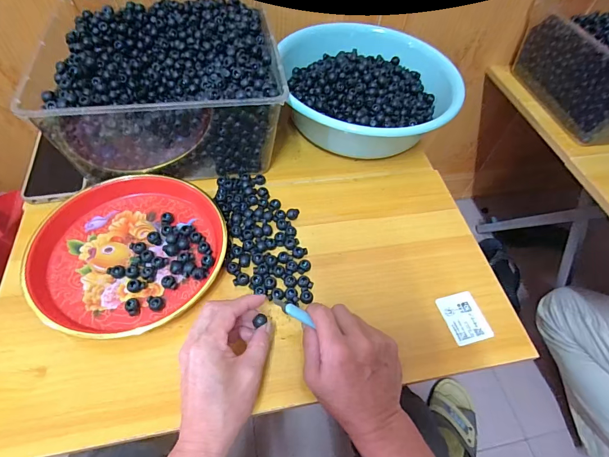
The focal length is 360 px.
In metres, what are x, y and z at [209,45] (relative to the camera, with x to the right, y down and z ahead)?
(-0.133, -0.256, 0.496)

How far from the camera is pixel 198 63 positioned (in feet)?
1.647

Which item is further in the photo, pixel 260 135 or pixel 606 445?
pixel 606 445

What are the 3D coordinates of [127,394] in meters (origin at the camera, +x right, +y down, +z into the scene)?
(-0.179, 0.168, 0.361)

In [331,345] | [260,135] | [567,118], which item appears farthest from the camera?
[567,118]

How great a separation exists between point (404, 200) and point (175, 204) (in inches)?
12.60

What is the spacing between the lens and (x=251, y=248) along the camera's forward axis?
0.449 metres

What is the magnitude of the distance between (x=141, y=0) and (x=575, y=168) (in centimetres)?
71.3

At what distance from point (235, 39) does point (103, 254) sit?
1.065 feet

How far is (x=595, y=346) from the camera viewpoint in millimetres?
663

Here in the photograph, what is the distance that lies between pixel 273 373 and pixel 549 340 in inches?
25.94

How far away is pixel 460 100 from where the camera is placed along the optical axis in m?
0.503

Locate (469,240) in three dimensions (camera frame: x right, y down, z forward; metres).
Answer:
(0.225, 0.017, 0.484)

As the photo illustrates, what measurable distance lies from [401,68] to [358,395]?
1.693ft

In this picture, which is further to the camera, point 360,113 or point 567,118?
point 567,118

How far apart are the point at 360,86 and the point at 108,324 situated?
0.454 meters

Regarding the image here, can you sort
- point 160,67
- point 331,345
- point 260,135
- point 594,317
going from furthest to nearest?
1. point 594,317
2. point 160,67
3. point 260,135
4. point 331,345

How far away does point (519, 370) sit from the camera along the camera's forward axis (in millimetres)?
835

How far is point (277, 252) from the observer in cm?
45.0

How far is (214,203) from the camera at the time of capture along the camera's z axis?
1.547 ft

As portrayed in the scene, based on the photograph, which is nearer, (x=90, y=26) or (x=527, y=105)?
(x=90, y=26)

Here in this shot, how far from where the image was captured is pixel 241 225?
0.464 meters

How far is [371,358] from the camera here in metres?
0.335
